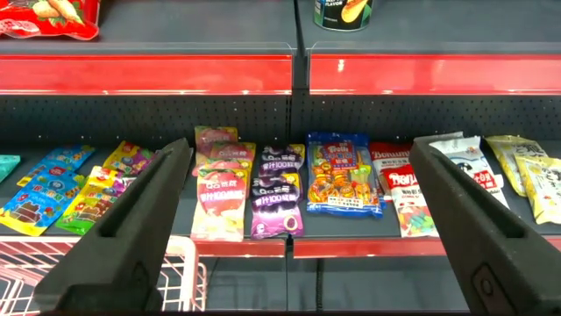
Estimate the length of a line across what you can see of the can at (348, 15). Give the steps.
True span ≈ 6.2 cm
Edge pixels: (314, 15), (370, 15)
Span in pixels = 370 − 314 = 56 px
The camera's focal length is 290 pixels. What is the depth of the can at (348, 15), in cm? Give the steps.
Distance from the camera = focal length × true span / span in pixels = 290 × 6.2 / 56 = 32.1 cm
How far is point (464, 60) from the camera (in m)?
0.28
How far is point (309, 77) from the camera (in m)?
0.29
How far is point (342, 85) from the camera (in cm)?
28.8
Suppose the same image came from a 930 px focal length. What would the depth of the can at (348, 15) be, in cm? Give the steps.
Distance from the camera = focal length × true span / span in pixels = 930 × 6.2 / 56 = 103.0 cm
